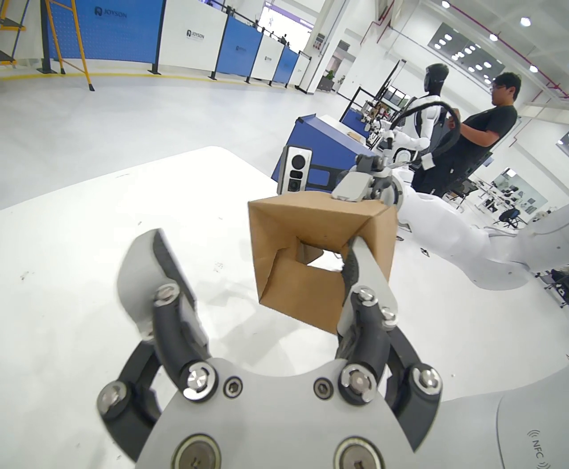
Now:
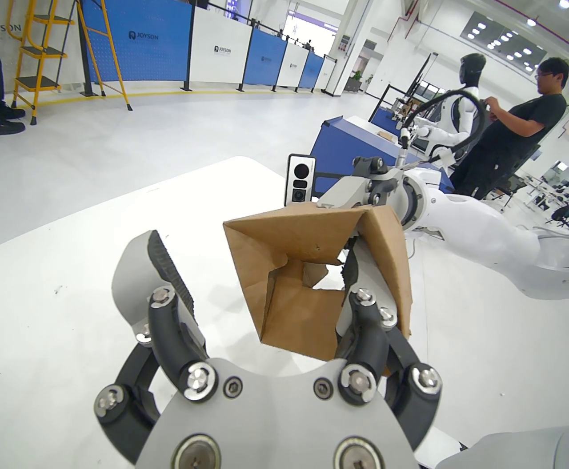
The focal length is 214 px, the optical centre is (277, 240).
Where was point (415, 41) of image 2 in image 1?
[386, 47]
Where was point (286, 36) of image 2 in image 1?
[262, 28]
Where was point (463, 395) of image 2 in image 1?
hidden
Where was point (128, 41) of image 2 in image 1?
[93, 18]
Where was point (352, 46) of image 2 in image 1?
[327, 45]
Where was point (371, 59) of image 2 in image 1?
[344, 60]
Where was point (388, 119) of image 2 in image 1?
[358, 121]
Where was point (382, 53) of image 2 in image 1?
[355, 55]
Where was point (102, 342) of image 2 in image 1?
[76, 328]
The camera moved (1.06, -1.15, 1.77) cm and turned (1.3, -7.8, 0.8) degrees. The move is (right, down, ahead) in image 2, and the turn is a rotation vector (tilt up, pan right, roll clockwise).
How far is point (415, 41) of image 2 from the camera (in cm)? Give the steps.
Match in image 1: (386, 47)
Lens distortion: too large to triangulate
Depth: about 512.5 cm
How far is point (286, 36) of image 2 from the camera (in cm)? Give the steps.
Match in image 1: (262, 28)
Lens distortion: too large to triangulate
Depth: about 407.6 cm
